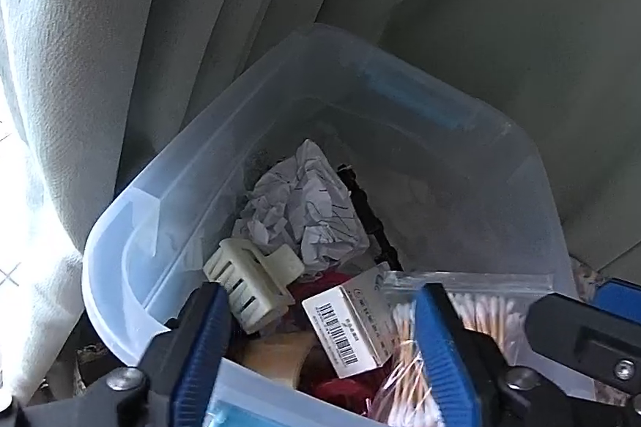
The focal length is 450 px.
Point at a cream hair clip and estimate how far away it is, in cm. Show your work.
Pixel: (247, 275)
Opposite edges: (232, 237), (284, 313)
Apparent size = √((284 - 232)² + (313 - 237)²) = 92 px
Physical size ≈ 5.1 cm
Distance from the camera = focal length × physical size / apparent size = 450 × 5.1 / 92 = 24.9 cm
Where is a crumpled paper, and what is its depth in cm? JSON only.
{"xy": [299, 203], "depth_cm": 27.0}
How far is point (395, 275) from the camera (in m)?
0.224
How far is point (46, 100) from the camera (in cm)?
13.3
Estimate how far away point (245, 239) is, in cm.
26.4
